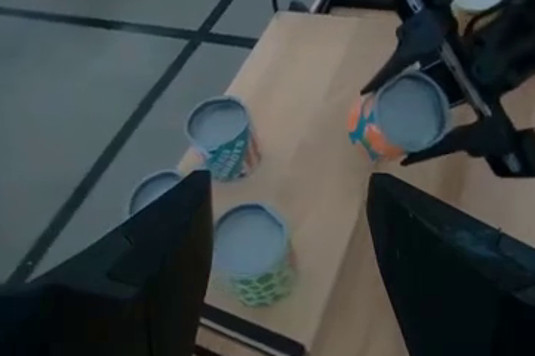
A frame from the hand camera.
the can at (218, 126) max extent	3 in.
